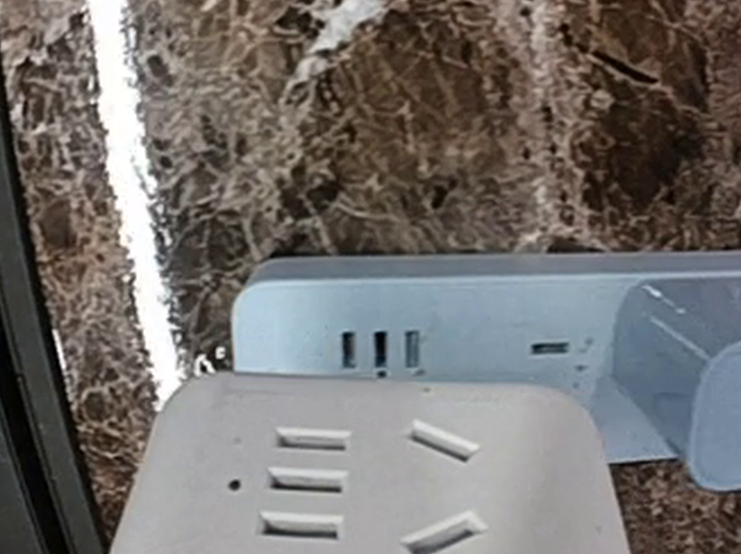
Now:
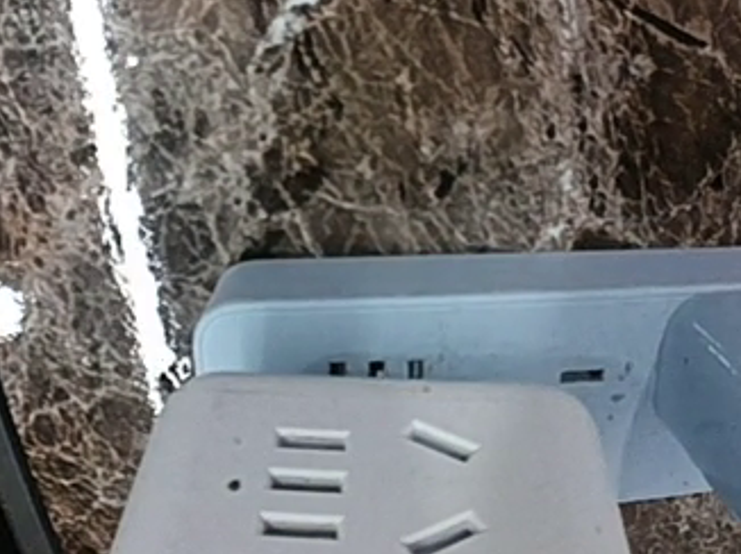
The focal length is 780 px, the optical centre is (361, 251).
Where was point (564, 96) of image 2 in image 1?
[537, 125]
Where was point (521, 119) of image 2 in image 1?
[501, 143]
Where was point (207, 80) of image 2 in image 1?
[247, 109]
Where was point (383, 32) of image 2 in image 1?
[388, 72]
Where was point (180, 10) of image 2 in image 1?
[226, 52]
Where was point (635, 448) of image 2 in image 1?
[598, 414]
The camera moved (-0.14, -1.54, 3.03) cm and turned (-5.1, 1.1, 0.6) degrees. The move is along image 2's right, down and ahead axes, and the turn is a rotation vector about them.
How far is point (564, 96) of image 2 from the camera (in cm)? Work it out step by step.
In image 1: (537, 125)
Lens distortion: too large to triangulate
Estimated depth ≈ 13.9 cm
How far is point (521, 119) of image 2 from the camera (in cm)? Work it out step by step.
In image 1: (501, 143)
Lens distortion: small
Corrected for the turn = (501, 143) rotated by (5.1, -1.1, -0.6) degrees = (486, 70)
Disparity in y = 70 - 119 = -49 px
Pixels from centre = 70 - 251 = -181 px
Depth = (focal length × move down - pixels from centre × move ahead) / disparity = (780 × (-1.54) - (-181) × 3.03) / (-49) = (-1201.2 - (-548.43)) / (-49) = -652.77 / (-49) = 13.3 cm
